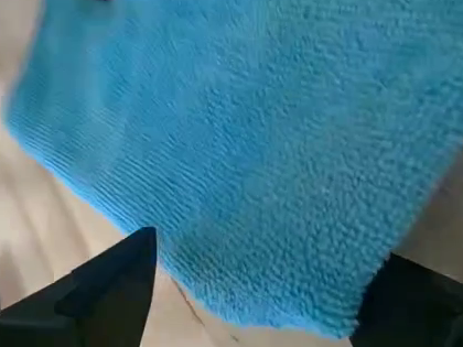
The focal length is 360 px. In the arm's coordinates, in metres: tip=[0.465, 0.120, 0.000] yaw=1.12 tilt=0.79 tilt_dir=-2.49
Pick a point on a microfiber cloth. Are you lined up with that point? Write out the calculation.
Microfiber cloth: pixel (248, 111)
Going straight down, the gripper lands at: (247, 244)
Offset right in the image ~ -0.002 m
Offset up in the image ~ 0.040 m
Image right, in the arm's axes = (cos(yaw), sin(yaw)) = (cos(1.12), sin(1.12)) = (0.436, 0.900)
Image up, in the arm's axes = (-sin(yaw), cos(yaw)) = (-0.900, 0.436)
Move = offset right * image right + offset up * image up = -0.002 * (0.436, 0.900) + 0.040 * (-0.900, 0.436) = (-0.037, 0.016) m
Target = tip + move = (0.465, 0.120) + (-0.037, 0.016) = (0.428, 0.136) m
Length of the move = sqrt((-0.037)**2 + 0.016**2) = 0.040 m
Lined up (within 0.02 m)? 0.040 >= 0.02, so no
